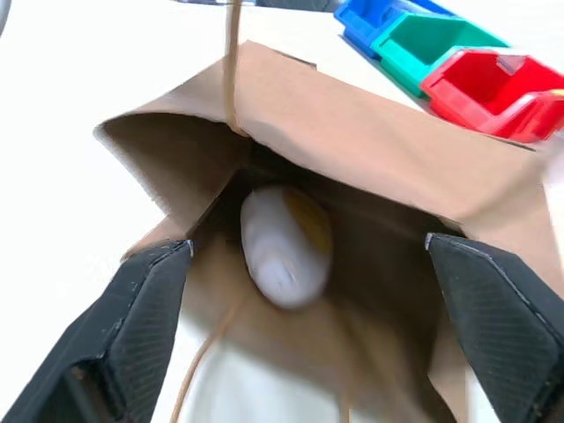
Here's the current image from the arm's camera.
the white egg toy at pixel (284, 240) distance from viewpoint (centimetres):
20.1
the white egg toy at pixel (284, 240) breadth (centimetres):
5.6
